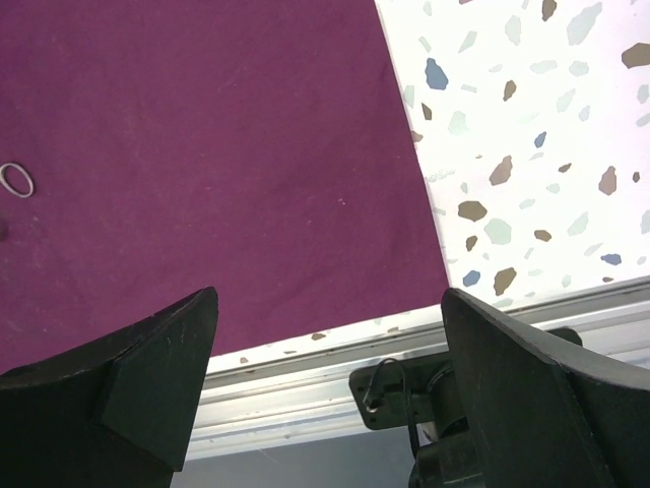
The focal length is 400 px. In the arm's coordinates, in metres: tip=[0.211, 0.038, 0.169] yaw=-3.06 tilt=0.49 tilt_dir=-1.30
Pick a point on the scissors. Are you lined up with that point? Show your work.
Scissors: at (5, 167)
Where the gripper would land: (353, 192)
Offset right in the image ≈ -0.275 m
Offset up in the image ≈ 0.014 m
Image right, in the arm's axes = (cos(yaw), sin(yaw)) = (cos(-3.06), sin(-3.06)) = (-0.997, -0.082)
Image up, in the arm's axes = (-sin(yaw), cos(yaw)) = (0.082, -0.997)
Move = offset right × image right + offset up × image up = -0.275 × (-0.997, -0.082) + 0.014 × (0.082, -0.997) = (0.275, 0.009) m
New position = tip + move = (0.211, 0.038) + (0.275, 0.009) = (0.486, 0.047) m
Length of the move = √(0.275² + 0.009²) = 0.275 m
Lined up (within 0.02 m)? 0.275 ≥ 0.02, so no
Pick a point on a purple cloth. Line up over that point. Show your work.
Purple cloth: at (221, 144)
Where the gripper would land: (353, 192)
Offset right in the image ≈ -0.096 m
Offset up in the image ≈ 0.034 m
Image right, in the arm's axes = (cos(yaw), sin(yaw)) = (cos(-3.06), sin(-3.06)) = (-0.997, -0.082)
Image up, in the arm's axes = (-sin(yaw), cos(yaw)) = (0.082, -0.997)
Move = offset right × image right + offset up × image up = -0.096 × (-0.997, -0.082) + 0.034 × (0.082, -0.997) = (0.099, -0.026) m
New position = tip + move = (0.211, 0.038) + (0.099, -0.026) = (0.310, 0.012) m
Length of the move = √(0.099² + (-0.026)²) = 0.102 m
Lined up before the move (within 0.02 m)? 0.102 ≥ 0.02, so no
